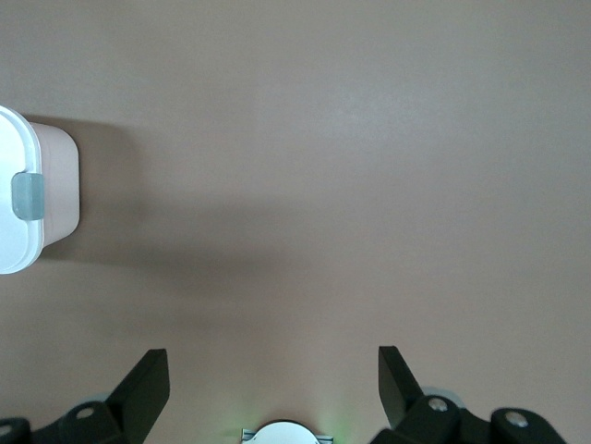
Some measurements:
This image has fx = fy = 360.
Operator: Could you tell me how far apart the spot at (560, 187) and the spot at (181, 124) really are in centimetres? Just the number.
Robot: 66.5
Operator: How far into the scene is the spot at (560, 187), counting from the camera in centimetres? Just the number.
Robot: 61.3
Operator: Estimate how far from the lens the spot at (289, 400) is. Report lengths in centimetres. Just the number.
Robot: 71.3
Operator: So how far away from us is the spot at (494, 34) in this picture in centimetres? Just the number.
Robot: 57.0
Operator: is the spot at (317, 98) further away than 100 cm from cam
Answer yes or no.
Robot: No.
Operator: 100 cm: is the spot at (181, 124) farther than that from the camera? Answer yes or no.
Robot: No.
Operator: What is the direct line distance between the spot at (289, 400) and the spot at (90, 50) in centimetres? Just the number.
Robot: 73.4
Operator: Quick one: depth of the spot at (90, 50) in centimetres? Just the number.
Robot: 59.3
